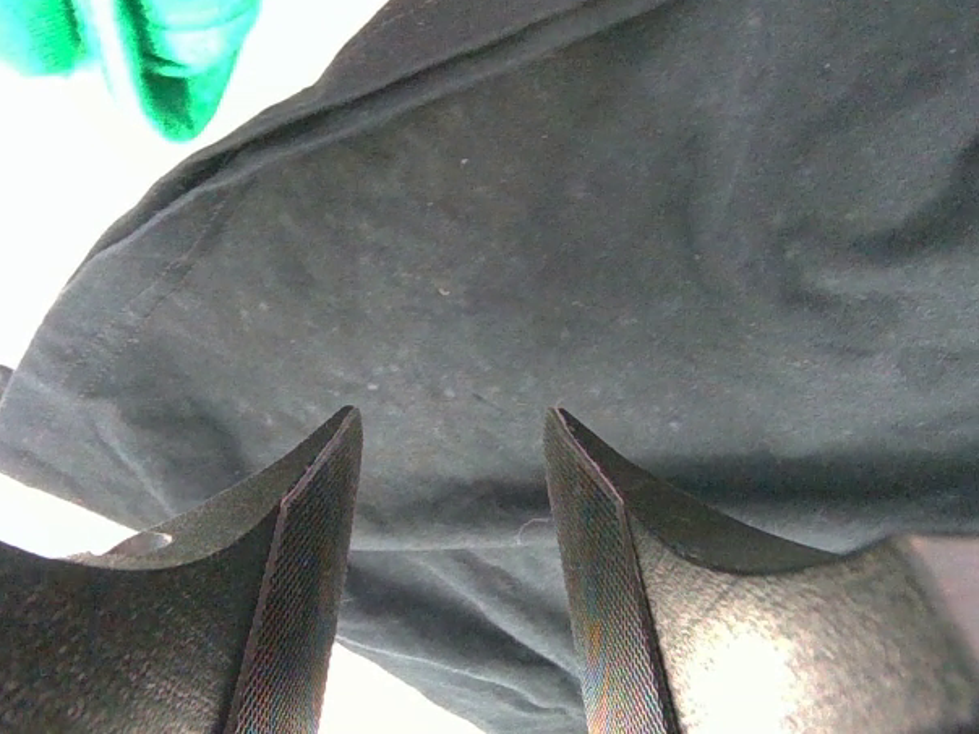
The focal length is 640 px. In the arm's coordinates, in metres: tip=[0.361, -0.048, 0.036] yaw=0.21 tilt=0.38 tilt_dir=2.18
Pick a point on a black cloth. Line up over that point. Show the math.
Black cloth: pixel (663, 198)
Spot straight below the gripper: (468, 361)
Offset right in the image ≈ 0.044 m
Offset up in the image ≈ 0.049 m
Image right, in the arm's axes = (cos(yaw), sin(yaw)) = (cos(0.21), sin(0.21)) = (0.978, 0.208)
Image up, in the arm's axes = (-sin(yaw), cos(yaw)) = (-0.208, 0.978)
Move = offset right × image right + offset up × image up = 0.044 × (0.978, 0.208) + 0.049 × (-0.208, 0.978) = (0.033, 0.057) m
Target = tip + move = (0.361, -0.048) + (0.033, 0.057) = (0.394, 0.009) m
Distance to move = √(0.033² + 0.057²) = 0.066 m
Already lined up (within 0.02 m)? 0.066 ≥ 0.02, so no
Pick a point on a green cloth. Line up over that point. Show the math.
Green cloth: pixel (166, 21)
Spot straight below the gripper: (468, 361)
Offset right in the image ≈ -0.048 m
Offset up in the image ≈ 0.085 m
Image right, in the arm's axes = (cos(yaw), sin(yaw)) = (cos(0.21), sin(0.21)) = (0.978, 0.208)
Image up, in the arm's axes = (-sin(yaw), cos(yaw)) = (-0.208, 0.978)
Move = offset right × image right + offset up × image up = -0.048 × (0.978, 0.208) + 0.085 × (-0.208, 0.978) = (-0.065, 0.073) m
Target = tip + move = (0.361, -0.048) + (-0.065, 0.073) = (0.296, 0.025) m
Distance to move = √((-0.065)² + 0.073²) = 0.098 m
Already lined up (within 0.02 m)? 0.098 ≥ 0.02, so no
